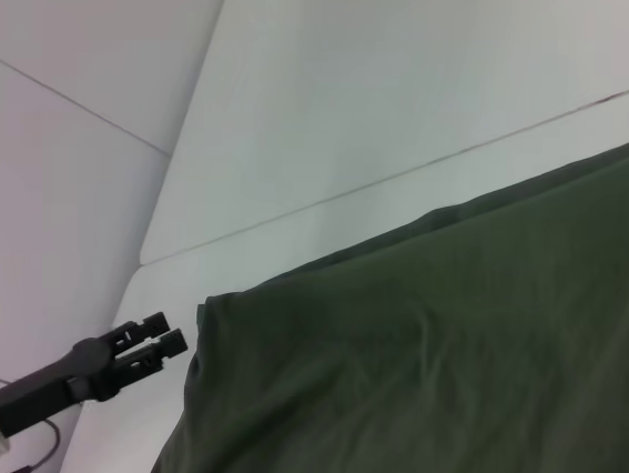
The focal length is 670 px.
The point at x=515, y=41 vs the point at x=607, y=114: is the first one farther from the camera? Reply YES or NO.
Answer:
YES.
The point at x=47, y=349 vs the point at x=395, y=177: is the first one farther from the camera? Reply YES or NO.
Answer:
YES.
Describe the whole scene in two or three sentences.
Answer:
A large piece of dark green fabric lies across the lower right of the view, with a few soft folds in it. Behind it are plain, pale surfaces crossed by thin seam lines. A black two-fingered gripper reaches in from the left, close to the fabric's edge.
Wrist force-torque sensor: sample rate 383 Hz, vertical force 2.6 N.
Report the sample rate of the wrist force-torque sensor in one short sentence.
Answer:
The wrist force-torque sensor's sample rate is 383 Hz.
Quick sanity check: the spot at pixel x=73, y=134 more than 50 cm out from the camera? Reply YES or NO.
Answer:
YES.
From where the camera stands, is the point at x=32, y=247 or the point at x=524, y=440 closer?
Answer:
point at x=524, y=440
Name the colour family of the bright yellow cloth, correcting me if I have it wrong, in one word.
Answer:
Green
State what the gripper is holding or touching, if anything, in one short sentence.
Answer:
The gripper does not appear to be holding anything.
